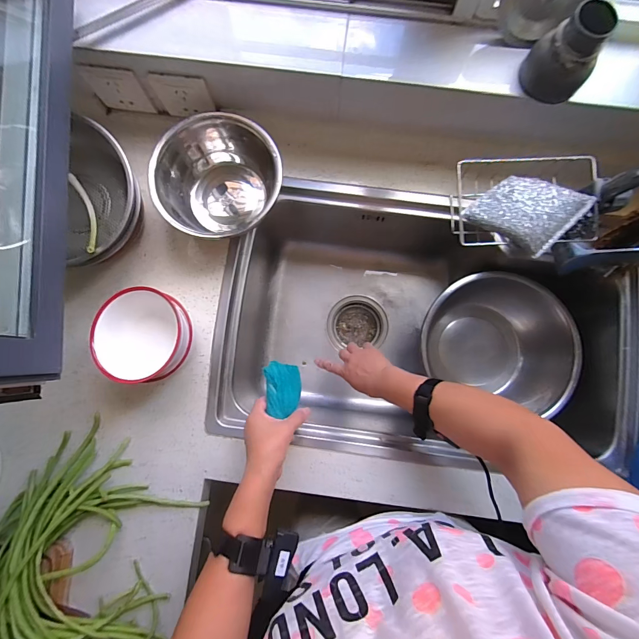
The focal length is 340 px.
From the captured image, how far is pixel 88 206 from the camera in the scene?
54.2cm

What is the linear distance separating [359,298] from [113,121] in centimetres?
57.9

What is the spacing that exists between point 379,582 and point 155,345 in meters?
0.444

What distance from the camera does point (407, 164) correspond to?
593 mm

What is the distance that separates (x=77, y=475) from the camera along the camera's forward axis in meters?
0.525

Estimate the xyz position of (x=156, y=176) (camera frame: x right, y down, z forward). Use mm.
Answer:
(-248, -217, 516)

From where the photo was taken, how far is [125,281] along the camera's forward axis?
0.584 m

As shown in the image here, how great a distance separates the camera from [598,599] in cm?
21.3

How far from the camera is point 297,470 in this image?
0.540m

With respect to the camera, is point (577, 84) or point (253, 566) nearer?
point (253, 566)

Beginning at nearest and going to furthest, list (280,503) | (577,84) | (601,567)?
(601,567) < (577,84) < (280,503)

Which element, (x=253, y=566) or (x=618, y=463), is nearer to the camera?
(x=253, y=566)

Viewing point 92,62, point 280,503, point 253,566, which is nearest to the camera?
point 253,566

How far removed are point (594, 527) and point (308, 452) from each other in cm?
38.0

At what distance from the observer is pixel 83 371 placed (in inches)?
22.40

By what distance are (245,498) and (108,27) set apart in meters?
0.654

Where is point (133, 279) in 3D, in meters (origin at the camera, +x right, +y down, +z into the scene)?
(-0.315, -0.068, 0.576)

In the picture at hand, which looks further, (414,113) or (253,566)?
(414,113)

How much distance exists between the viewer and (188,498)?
54.0cm

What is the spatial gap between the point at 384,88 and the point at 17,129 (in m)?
0.489

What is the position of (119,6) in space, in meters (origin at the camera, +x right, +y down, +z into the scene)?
(-0.278, -0.436, 0.472)

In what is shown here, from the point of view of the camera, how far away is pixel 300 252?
2.545 feet

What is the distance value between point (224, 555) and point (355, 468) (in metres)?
0.238
